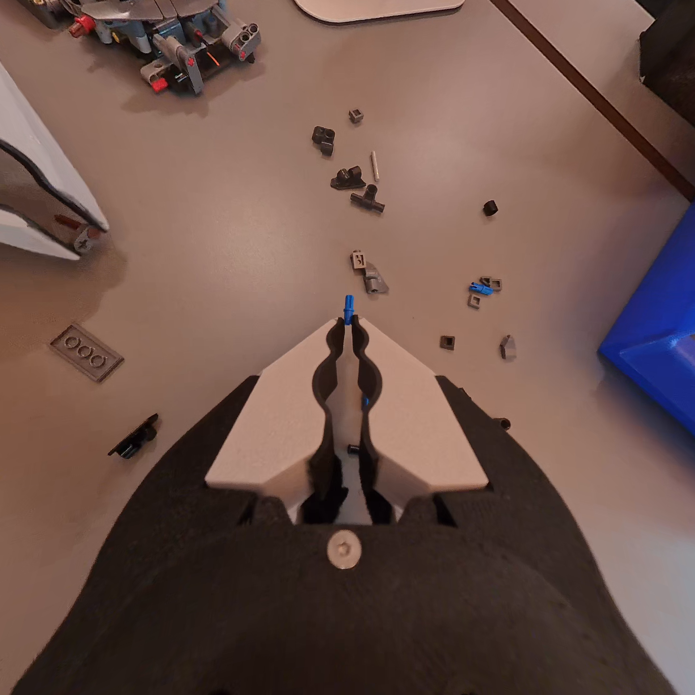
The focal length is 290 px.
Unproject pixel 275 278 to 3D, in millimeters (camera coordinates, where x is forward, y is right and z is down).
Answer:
(178, -44, -42)

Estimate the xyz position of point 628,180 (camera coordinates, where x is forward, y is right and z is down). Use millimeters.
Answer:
(250, 241, -143)

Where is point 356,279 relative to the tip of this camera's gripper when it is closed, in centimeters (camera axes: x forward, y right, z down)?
(3.5, 0.5, -2.9)

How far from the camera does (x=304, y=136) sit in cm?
20.7

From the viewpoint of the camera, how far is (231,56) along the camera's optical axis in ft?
0.67

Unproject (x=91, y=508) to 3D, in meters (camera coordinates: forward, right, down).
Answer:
(0.136, -0.119, 0.075)

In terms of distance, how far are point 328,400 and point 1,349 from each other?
6.53 inches

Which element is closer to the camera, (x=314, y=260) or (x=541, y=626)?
(x=541, y=626)

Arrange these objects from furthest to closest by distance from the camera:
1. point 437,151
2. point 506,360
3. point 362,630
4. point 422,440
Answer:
point 437,151 → point 506,360 → point 422,440 → point 362,630

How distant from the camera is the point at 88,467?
5.50 inches

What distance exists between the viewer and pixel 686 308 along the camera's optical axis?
15.6 centimetres

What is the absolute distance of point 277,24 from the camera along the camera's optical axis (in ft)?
0.75

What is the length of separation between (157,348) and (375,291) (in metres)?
0.13

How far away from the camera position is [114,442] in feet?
0.47

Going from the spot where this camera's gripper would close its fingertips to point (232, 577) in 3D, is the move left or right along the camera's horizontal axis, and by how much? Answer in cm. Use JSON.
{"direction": "left", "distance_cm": 1.9}

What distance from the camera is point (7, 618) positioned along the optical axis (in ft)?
0.40

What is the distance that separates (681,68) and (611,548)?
411 mm

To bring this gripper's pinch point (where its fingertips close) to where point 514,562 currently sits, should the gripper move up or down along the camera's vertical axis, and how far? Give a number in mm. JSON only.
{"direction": "down", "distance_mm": 50}

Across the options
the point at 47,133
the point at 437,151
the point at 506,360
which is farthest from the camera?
the point at 437,151

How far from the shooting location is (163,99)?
195 mm

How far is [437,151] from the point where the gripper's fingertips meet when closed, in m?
0.17

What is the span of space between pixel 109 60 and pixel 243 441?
0.28m

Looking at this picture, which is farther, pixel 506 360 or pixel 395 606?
pixel 506 360

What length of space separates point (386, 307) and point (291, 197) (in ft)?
0.32

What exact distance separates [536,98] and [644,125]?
0.11 meters

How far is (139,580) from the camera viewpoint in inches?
1.91

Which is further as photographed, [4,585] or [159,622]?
[4,585]
